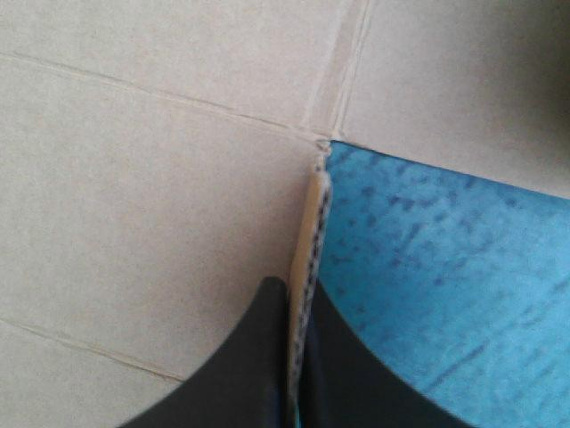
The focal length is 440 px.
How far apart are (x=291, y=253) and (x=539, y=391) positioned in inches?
3.68

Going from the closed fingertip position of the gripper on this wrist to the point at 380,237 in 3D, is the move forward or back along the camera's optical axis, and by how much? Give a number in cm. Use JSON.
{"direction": "forward", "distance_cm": 2.9}

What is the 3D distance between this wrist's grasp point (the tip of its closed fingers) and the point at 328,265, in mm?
35

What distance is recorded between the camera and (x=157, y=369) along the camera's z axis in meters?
0.160

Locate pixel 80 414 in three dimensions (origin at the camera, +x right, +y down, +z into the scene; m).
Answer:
(-0.075, 0.081, 0.164)

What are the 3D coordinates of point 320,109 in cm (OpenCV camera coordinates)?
(1.2, -2.9, 15.2)

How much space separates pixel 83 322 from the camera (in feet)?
0.536

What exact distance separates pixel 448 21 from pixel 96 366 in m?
0.173

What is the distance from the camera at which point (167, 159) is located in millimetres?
159

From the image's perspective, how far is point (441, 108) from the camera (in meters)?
0.147

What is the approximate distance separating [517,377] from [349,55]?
0.399ft

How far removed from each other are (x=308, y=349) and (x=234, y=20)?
0.117m

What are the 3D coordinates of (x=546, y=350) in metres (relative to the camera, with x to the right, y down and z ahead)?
(0.086, 0.052, 0.146)

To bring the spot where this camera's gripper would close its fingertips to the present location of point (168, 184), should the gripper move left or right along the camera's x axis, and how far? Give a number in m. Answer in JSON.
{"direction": "left", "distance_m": 0.043}

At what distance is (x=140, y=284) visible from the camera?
161 mm

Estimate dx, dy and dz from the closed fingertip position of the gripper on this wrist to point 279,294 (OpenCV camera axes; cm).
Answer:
(-0.3, -0.8, -1.6)

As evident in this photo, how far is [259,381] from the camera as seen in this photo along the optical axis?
0.235 ft

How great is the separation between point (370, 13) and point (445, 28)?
25mm

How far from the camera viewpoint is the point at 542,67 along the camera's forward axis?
0.470 feet

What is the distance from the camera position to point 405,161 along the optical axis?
15.0cm

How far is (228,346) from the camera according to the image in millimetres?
84

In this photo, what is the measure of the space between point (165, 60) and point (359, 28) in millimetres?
69
